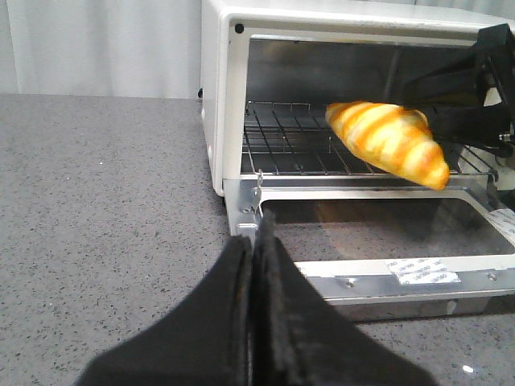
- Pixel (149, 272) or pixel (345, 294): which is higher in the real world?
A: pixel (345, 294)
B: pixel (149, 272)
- A
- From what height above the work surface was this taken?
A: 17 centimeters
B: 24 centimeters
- B
